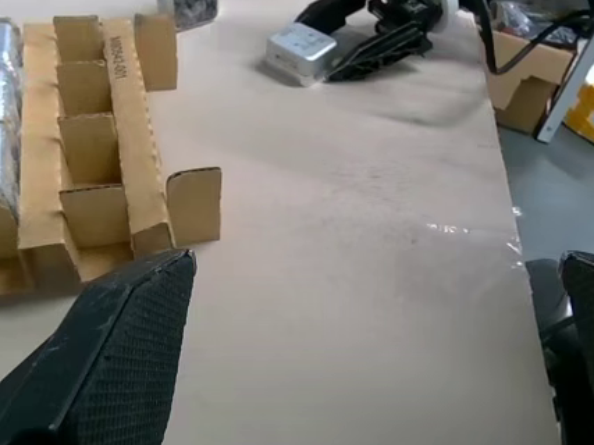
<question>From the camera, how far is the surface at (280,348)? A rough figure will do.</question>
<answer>Roughly 0.26 meters from the viewpoint.</answer>
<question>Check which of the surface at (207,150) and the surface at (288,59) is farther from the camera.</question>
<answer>I think the surface at (288,59).</answer>
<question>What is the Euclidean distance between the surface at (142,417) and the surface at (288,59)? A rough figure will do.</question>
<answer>Approximately 0.36 meters.</answer>
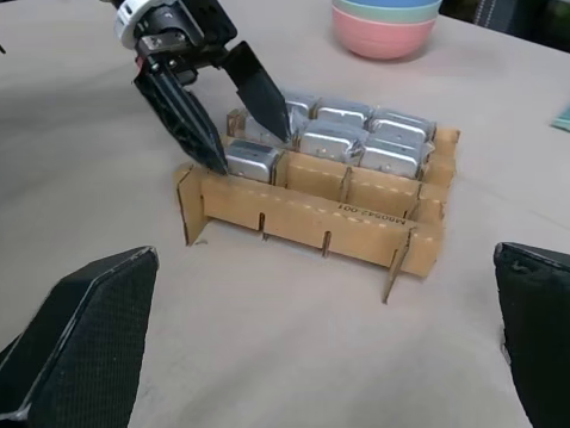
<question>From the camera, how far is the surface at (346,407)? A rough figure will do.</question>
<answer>Roughly 0.25 meters from the viewpoint.</answer>
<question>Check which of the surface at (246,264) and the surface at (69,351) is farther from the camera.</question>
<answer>I think the surface at (246,264).</answer>
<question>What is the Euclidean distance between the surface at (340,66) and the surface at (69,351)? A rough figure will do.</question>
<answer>Approximately 0.55 meters.</answer>
